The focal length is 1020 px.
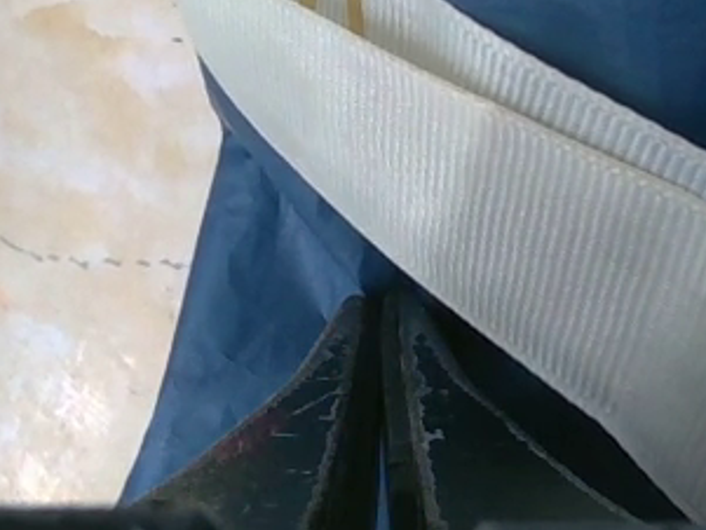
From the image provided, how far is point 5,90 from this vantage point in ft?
0.59

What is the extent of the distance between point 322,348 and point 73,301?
0.251ft

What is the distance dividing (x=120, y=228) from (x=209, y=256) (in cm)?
2.0

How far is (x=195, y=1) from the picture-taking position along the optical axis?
0.458ft

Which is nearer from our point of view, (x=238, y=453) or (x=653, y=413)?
(x=238, y=453)

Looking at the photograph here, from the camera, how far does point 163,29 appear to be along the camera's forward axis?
0.531ft

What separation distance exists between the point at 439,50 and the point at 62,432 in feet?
0.36

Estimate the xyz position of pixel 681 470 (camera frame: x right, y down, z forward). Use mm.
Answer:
(37, 23, 115)

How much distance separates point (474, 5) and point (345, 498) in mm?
63

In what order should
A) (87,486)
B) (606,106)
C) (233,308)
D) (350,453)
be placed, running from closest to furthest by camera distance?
(350,453) → (606,106) → (233,308) → (87,486)

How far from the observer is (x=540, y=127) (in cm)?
11.2

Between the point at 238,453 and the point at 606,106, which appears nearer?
the point at 238,453

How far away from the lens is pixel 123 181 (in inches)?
6.76

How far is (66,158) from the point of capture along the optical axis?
0.18 meters

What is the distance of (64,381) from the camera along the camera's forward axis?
0.19 metres

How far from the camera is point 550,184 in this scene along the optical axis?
4.41 inches

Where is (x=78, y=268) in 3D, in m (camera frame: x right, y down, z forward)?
(-0.047, 0.000, 0.180)

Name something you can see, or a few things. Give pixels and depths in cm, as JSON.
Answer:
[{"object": "cream ribbon", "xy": [545, 193], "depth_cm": 11.3}]
